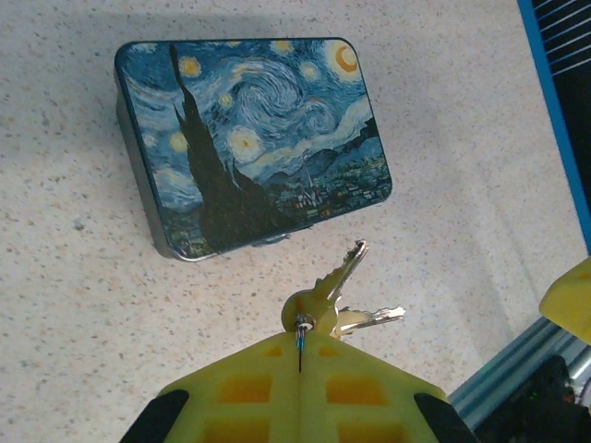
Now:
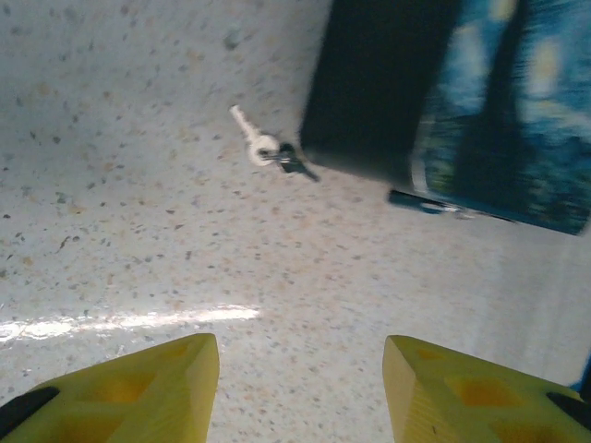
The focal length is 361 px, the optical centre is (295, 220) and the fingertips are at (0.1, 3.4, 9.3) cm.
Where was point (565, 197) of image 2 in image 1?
[338, 189]
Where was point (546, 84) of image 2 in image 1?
[254, 149]
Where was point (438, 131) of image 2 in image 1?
[176, 227]
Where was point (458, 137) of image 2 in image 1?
[194, 221]
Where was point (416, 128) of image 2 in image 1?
[165, 233]
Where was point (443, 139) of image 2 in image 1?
[184, 229]
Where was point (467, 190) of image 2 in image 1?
[229, 240]
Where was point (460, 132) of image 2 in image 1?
[194, 218]
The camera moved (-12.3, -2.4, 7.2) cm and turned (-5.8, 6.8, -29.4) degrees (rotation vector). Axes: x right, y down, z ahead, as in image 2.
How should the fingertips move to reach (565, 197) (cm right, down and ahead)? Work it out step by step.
Match in image 1: (338, 189)
Lens distortion: small
Without the rotation = (338, 189) rotated by (5.8, -6.8, 29.4) degrees = (316, 168)
Disparity in x = 316 − 565 = -249 px
Pixels from centre = 316 − 295 = 21 px
Depth = (focal length × move right − pixels from centre × move ahead) ÷ disparity = (361 × (-12.3) − 21 × 7.2) ÷ (-249) = (-4440.3 − 151.2) ÷ (-249) = -4591.5 ÷ (-249) = 18.4 cm
Right of the camera ≈ 14.0 cm
Down from the camera ≈ -1.2 cm
Offset = (right, down, depth) − fingertips = (14.0, -1.2, 18.4) − (0.1, 3.4, 9.3) = (13.9, -4.6, 9.1) cm
Between the fingers? no
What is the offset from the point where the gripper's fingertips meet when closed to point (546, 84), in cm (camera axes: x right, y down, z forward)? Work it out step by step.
Match in image 1: (254, 149)
Lens distortion: small
Without the rotation = (254, 149) rotated by (5.8, -6.8, 29.4) degrees = (262, 88)
Disparity in x = 262 − 546 = -284 px
Pixels from centre = 262 − 295 = -33 px
Depth = (focal length × move right − pixels from centre × move ahead) ÷ disparity = (361 × (-12.3) − (-33) × 7.2) ÷ (-284) = (-4440.3 − (-237.6)) ÷ (-284) = -4202.7 ÷ (-284) = 14.8 cm
Right of the camera ≈ 10.4 cm
Down from the camera ≈ -5.7 cm
Offset = (right, down, depth) − fingertips = (10.4, -5.7, 14.8) − (0.1, 3.4, 9.3) = (10.3, -9.1, 5.5) cm
Between the fingers? no
